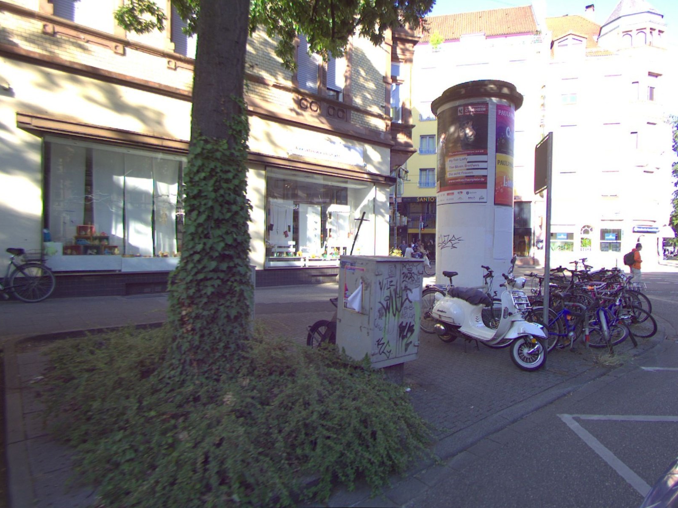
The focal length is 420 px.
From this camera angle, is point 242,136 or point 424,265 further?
point 424,265

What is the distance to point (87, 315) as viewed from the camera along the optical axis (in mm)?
6935

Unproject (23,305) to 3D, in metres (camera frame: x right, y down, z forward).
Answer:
(-5.46, 0.86, 7.49)

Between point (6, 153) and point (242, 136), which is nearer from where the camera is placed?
point (242, 136)

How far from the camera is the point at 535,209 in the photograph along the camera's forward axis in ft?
107

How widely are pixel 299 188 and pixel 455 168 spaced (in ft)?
34.8

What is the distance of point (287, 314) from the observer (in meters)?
7.78

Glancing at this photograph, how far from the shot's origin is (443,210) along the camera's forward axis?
7625 millimetres

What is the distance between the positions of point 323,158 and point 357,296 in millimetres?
9144

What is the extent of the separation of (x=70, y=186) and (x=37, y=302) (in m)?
2.51

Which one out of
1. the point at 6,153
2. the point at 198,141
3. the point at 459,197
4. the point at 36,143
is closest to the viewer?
the point at 198,141

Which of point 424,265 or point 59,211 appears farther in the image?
point 59,211

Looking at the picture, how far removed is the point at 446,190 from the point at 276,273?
18.9 feet

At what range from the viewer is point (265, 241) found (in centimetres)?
1184

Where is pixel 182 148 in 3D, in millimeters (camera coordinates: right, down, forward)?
(-3582, -2330, 9763)

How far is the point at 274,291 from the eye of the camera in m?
10.4

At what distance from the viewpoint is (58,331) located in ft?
19.1

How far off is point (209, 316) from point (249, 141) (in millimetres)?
3839

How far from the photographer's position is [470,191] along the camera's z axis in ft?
23.8

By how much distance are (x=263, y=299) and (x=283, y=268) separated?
256 cm

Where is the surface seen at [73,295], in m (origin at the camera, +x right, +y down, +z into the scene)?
(-5.35, 0.81, 8.67)

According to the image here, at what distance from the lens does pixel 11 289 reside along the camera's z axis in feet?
25.3

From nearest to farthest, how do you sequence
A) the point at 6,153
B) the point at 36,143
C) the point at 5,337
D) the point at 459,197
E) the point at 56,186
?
the point at 5,337 < the point at 459,197 < the point at 6,153 < the point at 56,186 < the point at 36,143
